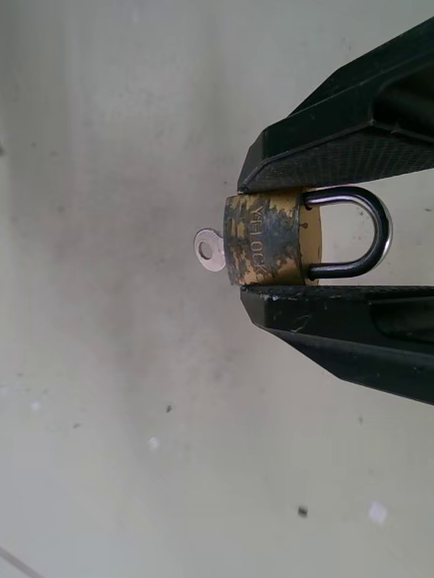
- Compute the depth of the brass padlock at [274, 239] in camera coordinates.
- 9.2 cm
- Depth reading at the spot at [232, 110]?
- 13.6 cm
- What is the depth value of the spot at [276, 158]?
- 7.5 cm
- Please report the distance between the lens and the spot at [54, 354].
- 20.1 cm
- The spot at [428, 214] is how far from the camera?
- 8.1 cm
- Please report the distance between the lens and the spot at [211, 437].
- 15.0 cm
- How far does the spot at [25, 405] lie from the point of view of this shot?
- 21.7 cm
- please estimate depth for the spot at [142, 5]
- 15.9 cm
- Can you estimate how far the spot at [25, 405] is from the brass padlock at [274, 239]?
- 18.8 cm
